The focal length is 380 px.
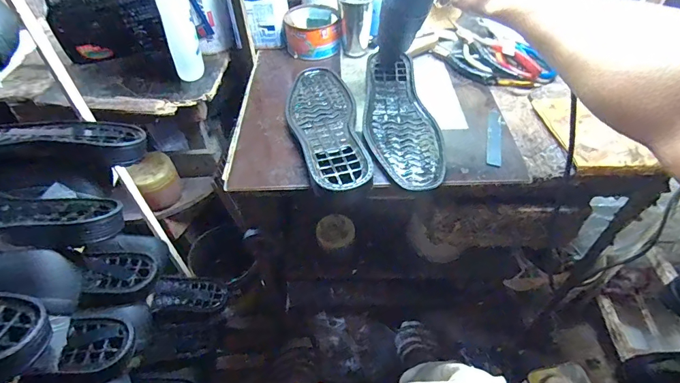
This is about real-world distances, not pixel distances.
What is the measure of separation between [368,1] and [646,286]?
0.89 meters

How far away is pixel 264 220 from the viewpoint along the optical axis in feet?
3.13

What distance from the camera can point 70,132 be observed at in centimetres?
51.2

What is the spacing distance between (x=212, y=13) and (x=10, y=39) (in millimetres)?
405

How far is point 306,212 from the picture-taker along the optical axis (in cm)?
97.7

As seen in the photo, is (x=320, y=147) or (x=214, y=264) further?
(x=214, y=264)

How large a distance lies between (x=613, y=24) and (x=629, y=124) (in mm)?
101

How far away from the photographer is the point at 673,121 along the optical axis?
23.5cm

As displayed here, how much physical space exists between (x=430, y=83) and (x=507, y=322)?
62.1cm

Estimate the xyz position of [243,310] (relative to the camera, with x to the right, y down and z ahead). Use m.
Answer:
(-0.229, 0.282, 0.913)

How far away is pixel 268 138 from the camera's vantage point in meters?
0.56

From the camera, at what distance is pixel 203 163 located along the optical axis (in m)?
0.89

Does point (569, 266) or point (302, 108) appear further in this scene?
point (569, 266)

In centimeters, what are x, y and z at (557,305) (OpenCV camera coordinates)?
(51.0, 26.8, 90.4)

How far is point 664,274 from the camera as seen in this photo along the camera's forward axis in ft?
2.36

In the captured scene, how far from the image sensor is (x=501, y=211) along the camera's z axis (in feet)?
1.75

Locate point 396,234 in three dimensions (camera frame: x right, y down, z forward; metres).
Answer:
(0.148, 0.111, 1.000)

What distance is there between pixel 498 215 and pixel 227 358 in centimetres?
66.9

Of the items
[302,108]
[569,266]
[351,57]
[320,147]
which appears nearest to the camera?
[320,147]

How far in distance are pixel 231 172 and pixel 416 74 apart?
0.38 meters

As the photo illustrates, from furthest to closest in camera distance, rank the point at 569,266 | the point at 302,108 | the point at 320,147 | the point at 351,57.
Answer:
the point at 569,266 > the point at 351,57 > the point at 302,108 > the point at 320,147

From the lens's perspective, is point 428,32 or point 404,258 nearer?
point 428,32

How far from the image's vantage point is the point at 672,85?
231 mm
